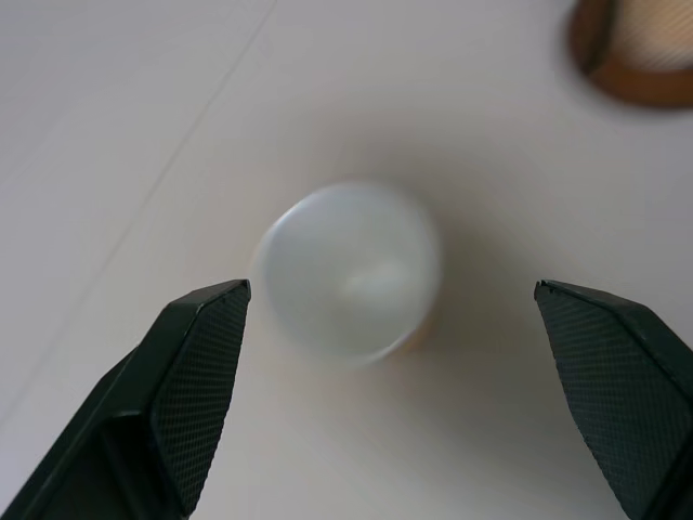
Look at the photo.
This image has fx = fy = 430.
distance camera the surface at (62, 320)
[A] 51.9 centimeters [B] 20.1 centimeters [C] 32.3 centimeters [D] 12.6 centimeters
[C] 32.3 centimeters
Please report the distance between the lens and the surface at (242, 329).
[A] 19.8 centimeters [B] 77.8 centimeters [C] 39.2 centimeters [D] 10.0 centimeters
[D] 10.0 centimeters
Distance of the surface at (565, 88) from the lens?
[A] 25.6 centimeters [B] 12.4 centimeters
[A] 25.6 centimeters
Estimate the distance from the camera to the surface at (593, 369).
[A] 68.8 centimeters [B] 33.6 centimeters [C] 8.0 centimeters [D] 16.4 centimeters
[C] 8.0 centimeters
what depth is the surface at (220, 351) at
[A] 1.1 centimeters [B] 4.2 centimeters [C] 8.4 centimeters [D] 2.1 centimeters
[C] 8.4 centimeters
